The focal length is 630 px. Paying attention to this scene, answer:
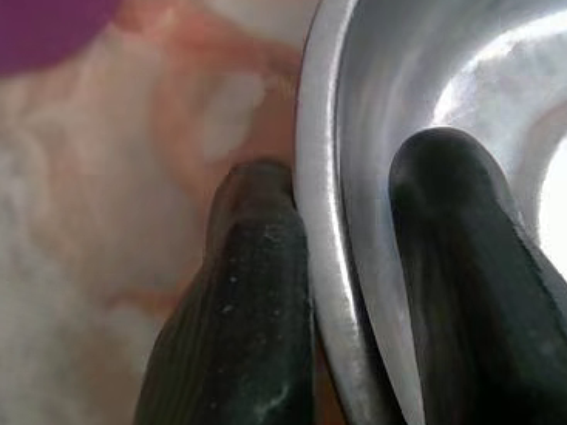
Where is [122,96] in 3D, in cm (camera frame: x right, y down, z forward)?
(-3.5, -2.5, 13.6)

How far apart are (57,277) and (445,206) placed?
0.244 feet

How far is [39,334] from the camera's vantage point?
11.4cm

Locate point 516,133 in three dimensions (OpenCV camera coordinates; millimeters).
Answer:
(54, -18, 141)

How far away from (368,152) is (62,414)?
0.07 metres

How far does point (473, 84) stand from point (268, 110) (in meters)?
0.05

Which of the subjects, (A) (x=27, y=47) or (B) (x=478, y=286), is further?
(A) (x=27, y=47)

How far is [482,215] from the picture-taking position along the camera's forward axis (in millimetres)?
75

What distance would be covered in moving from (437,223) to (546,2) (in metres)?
0.10

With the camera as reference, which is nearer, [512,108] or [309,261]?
[309,261]

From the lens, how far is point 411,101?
13.6cm

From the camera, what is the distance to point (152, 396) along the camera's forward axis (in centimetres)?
6.3

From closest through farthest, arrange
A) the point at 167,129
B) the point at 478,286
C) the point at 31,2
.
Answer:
1. the point at 478,286
2. the point at 31,2
3. the point at 167,129

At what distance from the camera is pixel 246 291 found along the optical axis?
0.07 m

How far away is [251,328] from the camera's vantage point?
6.4cm

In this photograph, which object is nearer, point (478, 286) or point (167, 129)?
point (478, 286)

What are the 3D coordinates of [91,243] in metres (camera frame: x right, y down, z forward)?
(-0.036, 0.006, 0.122)

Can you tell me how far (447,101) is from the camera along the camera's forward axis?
14.0 cm

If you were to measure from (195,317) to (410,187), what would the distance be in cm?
3.6

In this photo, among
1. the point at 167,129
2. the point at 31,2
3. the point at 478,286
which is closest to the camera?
the point at 478,286

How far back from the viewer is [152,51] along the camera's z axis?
0.466 feet

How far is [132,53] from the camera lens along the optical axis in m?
0.14

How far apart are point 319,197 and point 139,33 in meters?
0.08
